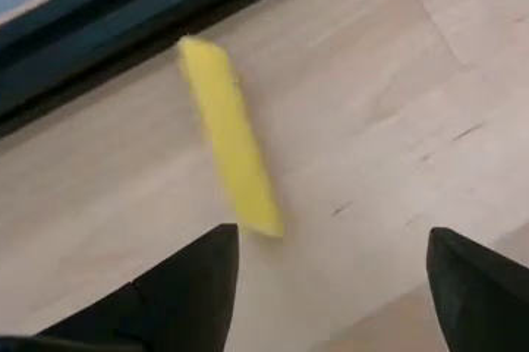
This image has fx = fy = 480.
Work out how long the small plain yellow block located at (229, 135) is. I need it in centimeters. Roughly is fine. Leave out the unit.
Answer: 6
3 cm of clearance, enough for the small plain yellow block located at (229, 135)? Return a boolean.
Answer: true
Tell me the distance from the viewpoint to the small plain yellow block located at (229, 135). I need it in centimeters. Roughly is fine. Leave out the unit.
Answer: 14
